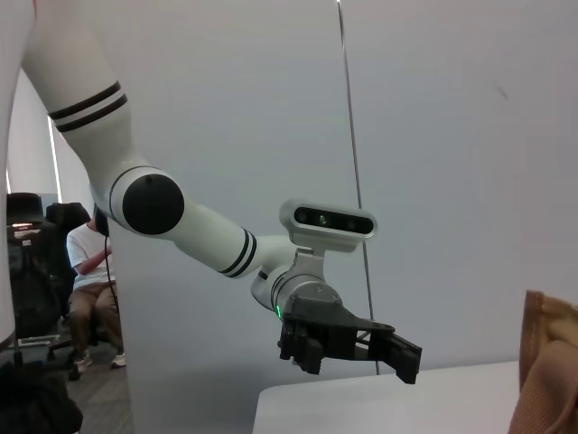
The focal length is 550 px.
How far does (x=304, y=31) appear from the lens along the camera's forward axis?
0.832 meters

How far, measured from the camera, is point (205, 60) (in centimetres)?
82.9

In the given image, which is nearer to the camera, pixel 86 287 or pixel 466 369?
pixel 466 369

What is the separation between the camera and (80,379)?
103.21 inches

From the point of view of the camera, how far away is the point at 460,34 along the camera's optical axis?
0.845 metres

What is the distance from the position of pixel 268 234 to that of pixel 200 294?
141mm

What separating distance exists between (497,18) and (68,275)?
2.537m

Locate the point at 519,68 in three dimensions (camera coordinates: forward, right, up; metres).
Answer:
(0.852, 0.347, 0.231)

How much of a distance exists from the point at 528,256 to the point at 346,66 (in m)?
0.413

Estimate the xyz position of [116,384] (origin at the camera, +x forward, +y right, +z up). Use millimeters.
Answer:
(2506, -813, -756)

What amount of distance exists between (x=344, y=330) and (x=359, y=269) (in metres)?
0.385

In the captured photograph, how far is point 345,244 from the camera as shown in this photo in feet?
1.905

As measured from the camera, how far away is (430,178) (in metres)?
0.856

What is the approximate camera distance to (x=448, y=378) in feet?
2.736

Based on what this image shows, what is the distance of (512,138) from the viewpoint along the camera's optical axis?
858mm

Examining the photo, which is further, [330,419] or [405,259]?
[405,259]

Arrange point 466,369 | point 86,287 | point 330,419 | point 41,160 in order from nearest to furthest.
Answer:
point 330,419
point 466,369
point 86,287
point 41,160

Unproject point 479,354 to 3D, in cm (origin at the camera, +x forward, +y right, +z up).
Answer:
(87.5, 29.2, -21.7)

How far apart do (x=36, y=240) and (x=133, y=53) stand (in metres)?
2.216

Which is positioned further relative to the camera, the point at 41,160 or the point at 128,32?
the point at 41,160

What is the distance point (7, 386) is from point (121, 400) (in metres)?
1.260

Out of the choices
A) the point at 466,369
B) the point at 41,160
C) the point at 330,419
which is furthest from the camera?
the point at 41,160

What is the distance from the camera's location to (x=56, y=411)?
1206 millimetres
